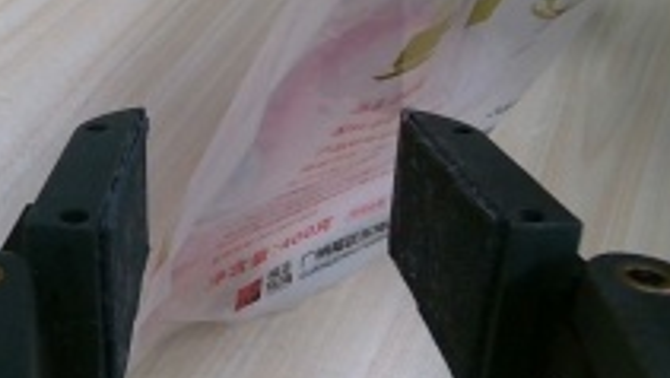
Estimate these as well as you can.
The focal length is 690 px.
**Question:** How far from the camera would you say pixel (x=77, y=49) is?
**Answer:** 8.5 in.

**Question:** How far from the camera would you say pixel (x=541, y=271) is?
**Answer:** 3.3 in.

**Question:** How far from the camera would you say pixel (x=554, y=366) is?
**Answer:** 3.4 in.

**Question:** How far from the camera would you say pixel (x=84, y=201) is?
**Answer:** 3.1 in.

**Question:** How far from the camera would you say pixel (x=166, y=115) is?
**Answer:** 8.5 in.

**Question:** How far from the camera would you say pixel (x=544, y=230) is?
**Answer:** 3.2 in.

